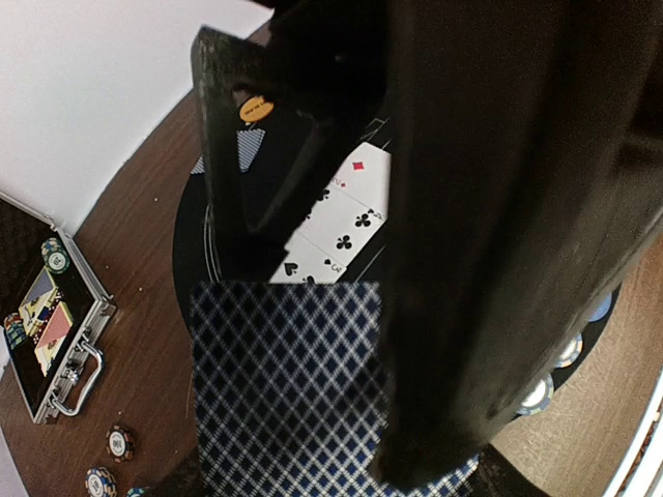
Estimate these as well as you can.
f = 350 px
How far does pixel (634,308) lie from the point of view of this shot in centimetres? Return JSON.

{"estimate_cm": 22.2}

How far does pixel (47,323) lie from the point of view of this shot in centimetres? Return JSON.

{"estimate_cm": 35.4}

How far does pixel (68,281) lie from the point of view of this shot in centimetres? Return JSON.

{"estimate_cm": 38.2}

